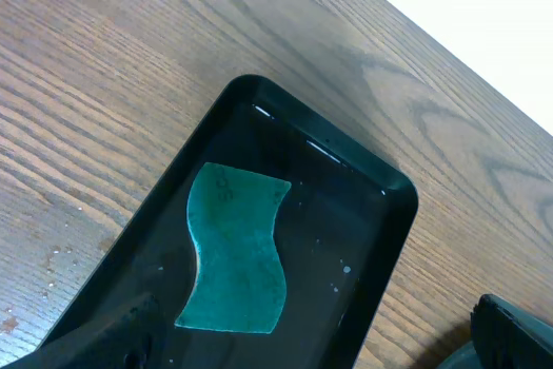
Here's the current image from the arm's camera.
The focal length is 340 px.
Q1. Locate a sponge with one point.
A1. [236, 253]

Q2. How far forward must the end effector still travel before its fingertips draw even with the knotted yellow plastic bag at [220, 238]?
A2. knotted yellow plastic bag not visible

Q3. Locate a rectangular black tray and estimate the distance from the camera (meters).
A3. [386, 228], 0.317 meters

